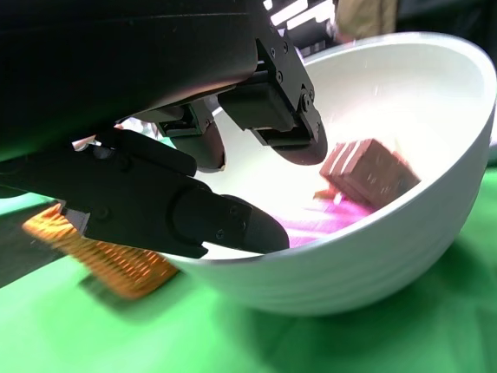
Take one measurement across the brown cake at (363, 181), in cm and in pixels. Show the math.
Actual size ≈ 3.8 cm
Opposite edges: (350, 199), (387, 150)
Size in pixels = √((387 − 350)² + (199 − 150)²) = 61 px
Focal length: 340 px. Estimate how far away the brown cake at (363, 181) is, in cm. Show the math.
Distance from the camera = focal length × actual size / size in pixels = 340 × 3.8 / 61 = 21.2 cm
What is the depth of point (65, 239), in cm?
23.4
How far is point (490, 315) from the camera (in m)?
0.153
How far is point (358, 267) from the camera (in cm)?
12.8
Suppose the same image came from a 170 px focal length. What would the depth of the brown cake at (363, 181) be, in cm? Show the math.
Distance from the camera = focal length × actual size / size in pixels = 170 × 3.8 / 61 = 10.6 cm
